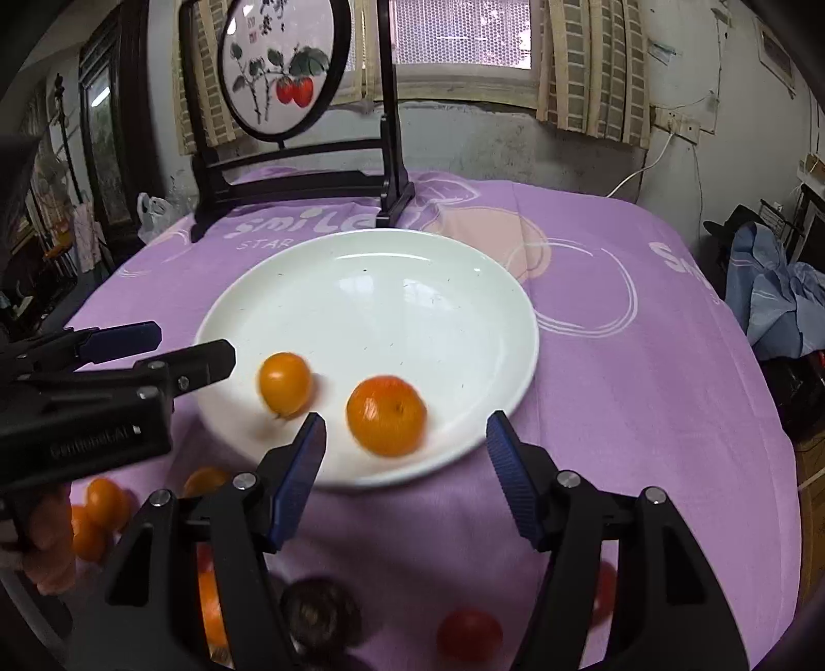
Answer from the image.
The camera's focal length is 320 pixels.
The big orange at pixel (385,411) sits 16 centimetres from the camera.
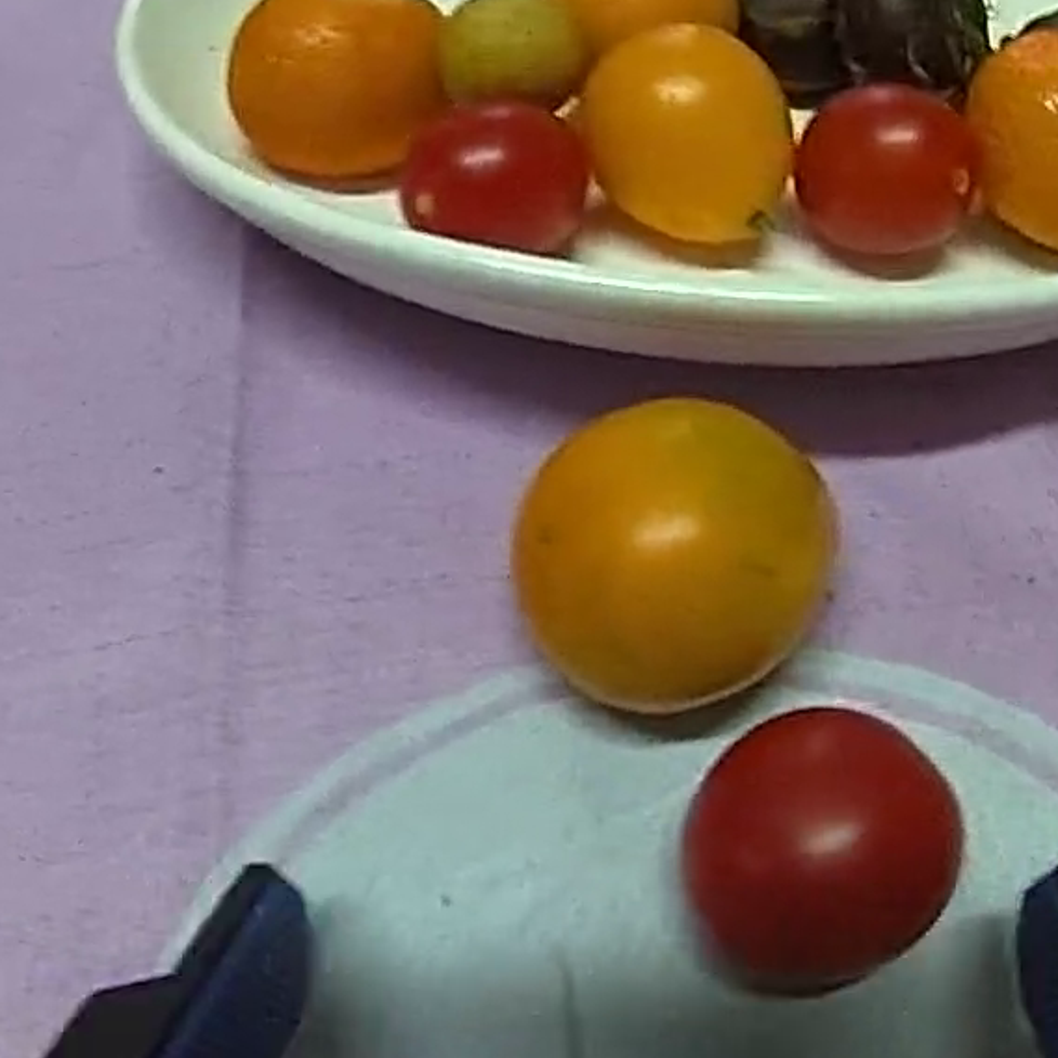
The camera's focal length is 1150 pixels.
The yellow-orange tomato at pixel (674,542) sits 12 centimetres from the camera.
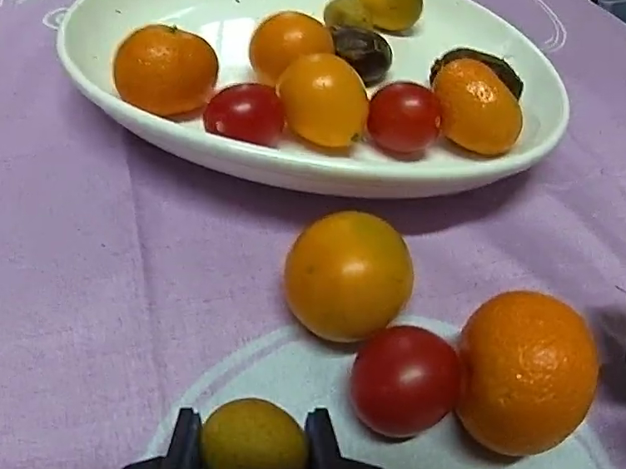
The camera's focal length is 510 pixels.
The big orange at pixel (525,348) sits 11 centimetres from the camera.
